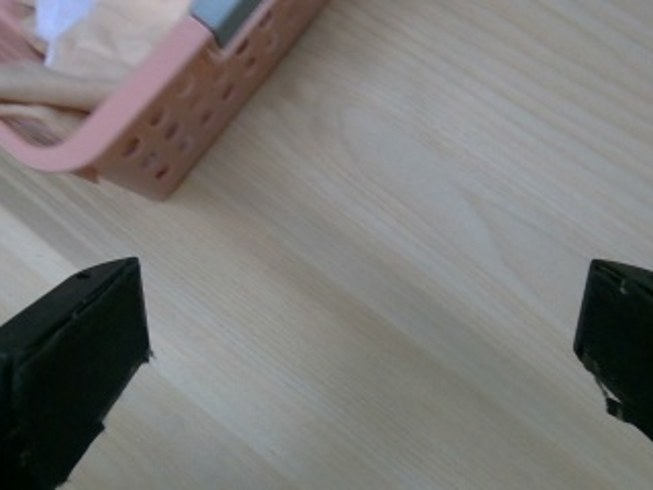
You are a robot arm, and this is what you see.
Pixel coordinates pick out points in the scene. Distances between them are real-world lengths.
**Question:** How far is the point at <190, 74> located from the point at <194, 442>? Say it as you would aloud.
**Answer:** Fifteen centimetres

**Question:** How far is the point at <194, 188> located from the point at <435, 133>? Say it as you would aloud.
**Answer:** Twelve centimetres

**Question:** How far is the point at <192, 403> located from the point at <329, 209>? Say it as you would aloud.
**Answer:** Eleven centimetres

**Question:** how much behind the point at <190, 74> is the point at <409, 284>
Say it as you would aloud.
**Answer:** Five centimetres

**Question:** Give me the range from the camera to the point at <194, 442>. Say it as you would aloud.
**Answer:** Twenty centimetres

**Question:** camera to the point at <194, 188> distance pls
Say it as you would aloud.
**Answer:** Twenty-one centimetres

